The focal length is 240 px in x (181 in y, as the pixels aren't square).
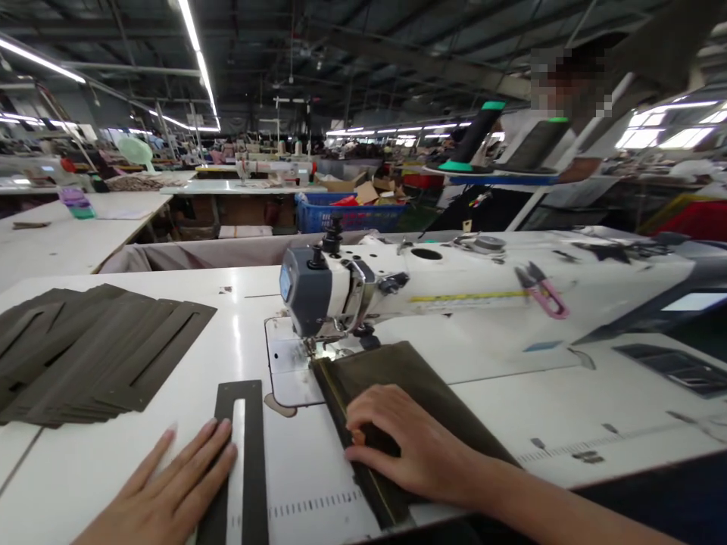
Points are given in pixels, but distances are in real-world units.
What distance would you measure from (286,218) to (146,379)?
83.64 inches

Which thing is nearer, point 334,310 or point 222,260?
point 334,310

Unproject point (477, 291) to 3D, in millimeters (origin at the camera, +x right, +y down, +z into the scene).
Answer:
(108, 25, 281)

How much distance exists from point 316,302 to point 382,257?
86mm

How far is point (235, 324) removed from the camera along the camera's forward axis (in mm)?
362

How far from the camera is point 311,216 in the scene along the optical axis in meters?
1.41

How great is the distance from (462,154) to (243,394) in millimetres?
632

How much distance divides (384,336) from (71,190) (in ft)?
4.60

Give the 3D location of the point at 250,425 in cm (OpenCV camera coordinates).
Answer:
(-12.3, 22.8, 23.9)

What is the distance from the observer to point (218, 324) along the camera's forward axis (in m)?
0.35

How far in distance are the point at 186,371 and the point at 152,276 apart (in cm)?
35.5

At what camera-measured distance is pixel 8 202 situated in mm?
921

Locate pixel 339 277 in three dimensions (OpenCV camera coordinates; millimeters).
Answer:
(-22, 5, 209)

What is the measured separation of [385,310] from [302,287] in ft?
0.32

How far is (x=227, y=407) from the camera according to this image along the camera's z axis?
0.25 metres

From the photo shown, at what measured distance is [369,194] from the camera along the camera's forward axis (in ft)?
5.10

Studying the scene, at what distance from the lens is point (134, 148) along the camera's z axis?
1685mm

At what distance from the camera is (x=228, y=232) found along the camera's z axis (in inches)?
54.33

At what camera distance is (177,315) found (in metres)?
0.33
